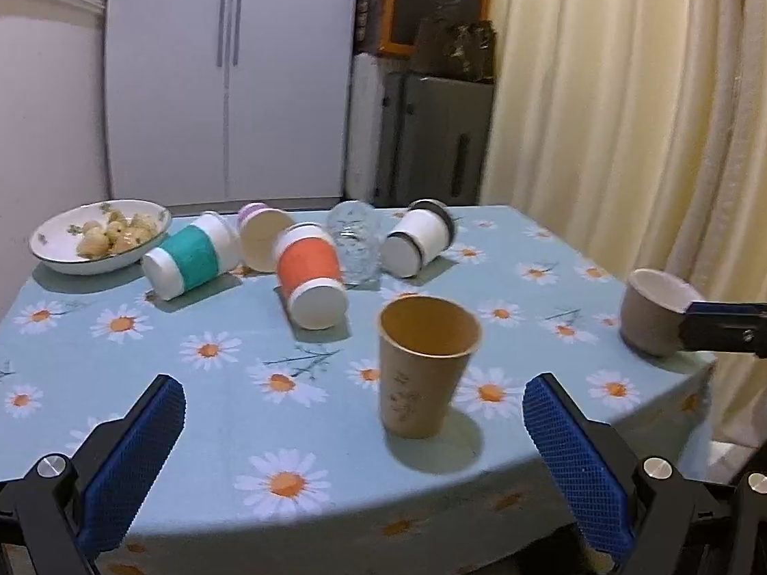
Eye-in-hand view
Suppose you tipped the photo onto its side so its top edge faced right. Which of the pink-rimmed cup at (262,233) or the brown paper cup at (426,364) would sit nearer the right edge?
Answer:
the pink-rimmed cup
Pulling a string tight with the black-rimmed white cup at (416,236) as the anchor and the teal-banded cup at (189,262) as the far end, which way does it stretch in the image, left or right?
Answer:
left
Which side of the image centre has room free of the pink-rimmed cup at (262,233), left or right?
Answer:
right
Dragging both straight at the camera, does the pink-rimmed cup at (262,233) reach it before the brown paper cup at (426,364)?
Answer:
no
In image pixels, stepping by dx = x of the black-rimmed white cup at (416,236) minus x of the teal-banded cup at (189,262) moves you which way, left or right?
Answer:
right
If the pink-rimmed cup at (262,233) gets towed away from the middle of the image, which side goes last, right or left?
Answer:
right
